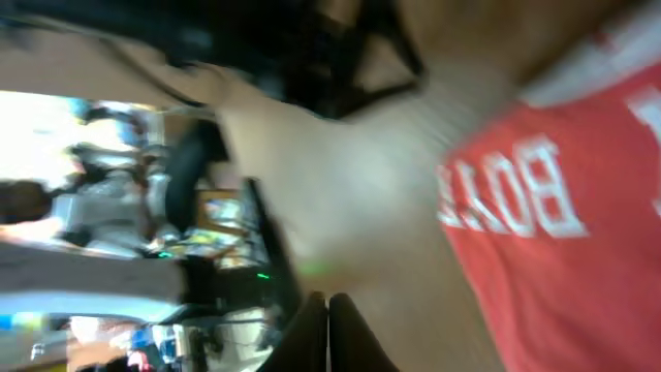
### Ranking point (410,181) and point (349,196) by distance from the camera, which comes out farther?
Point (349,196).

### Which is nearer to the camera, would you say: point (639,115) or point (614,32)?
Point (639,115).

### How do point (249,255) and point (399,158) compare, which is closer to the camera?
Point (399,158).

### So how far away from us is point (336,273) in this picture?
38.7 centimeters.

